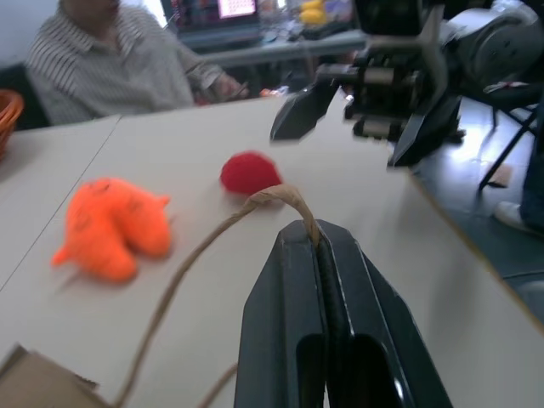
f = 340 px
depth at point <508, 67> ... 0.262 meters
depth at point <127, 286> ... 0.278 meters
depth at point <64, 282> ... 0.294 meters
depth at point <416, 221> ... 0.319 meters
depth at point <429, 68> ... 0.231 meters
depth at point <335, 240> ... 0.078 meters
